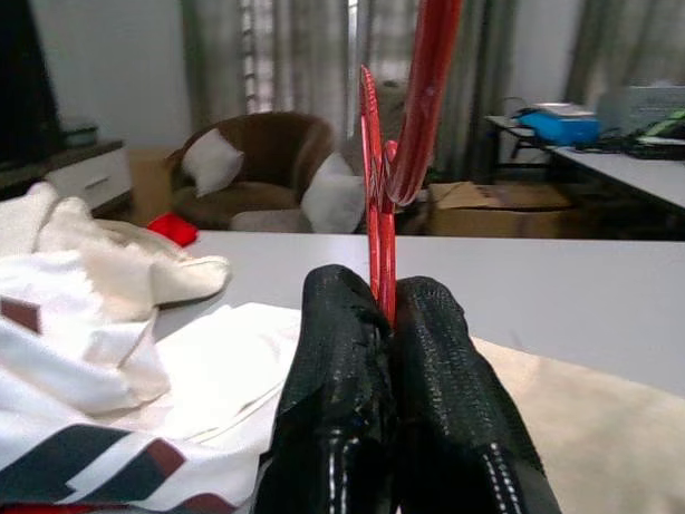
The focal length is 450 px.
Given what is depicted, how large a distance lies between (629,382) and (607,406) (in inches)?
1.36

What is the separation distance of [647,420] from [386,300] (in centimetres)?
26.8

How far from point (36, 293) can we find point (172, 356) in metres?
0.114

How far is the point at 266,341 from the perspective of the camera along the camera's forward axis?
1.331 feet

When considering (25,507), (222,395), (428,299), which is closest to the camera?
(428,299)

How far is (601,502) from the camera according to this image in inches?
9.11

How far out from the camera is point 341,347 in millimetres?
64

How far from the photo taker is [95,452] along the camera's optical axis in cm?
21.3

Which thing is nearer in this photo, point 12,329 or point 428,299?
point 428,299

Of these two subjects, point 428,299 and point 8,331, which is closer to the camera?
point 428,299

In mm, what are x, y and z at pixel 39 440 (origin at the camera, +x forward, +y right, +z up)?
(205, -136, -82)

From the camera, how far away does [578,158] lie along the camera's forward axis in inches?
46.75

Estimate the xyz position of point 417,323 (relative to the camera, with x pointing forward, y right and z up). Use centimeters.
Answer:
(7.5, 1.2, -1.1)

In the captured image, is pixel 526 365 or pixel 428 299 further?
pixel 526 365

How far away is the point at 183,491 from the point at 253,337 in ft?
0.613

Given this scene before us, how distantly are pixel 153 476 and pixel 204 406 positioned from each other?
0.107 metres

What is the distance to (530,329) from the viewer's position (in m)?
0.426

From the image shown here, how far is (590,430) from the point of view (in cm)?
27.2

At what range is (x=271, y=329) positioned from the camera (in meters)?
0.423

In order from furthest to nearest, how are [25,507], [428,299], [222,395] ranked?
1. [222,395]
2. [25,507]
3. [428,299]

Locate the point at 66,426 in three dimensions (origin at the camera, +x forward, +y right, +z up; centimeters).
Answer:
(21.6, -13.0, -8.0)

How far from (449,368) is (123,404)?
252mm

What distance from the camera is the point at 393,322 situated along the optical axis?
8.4 centimetres
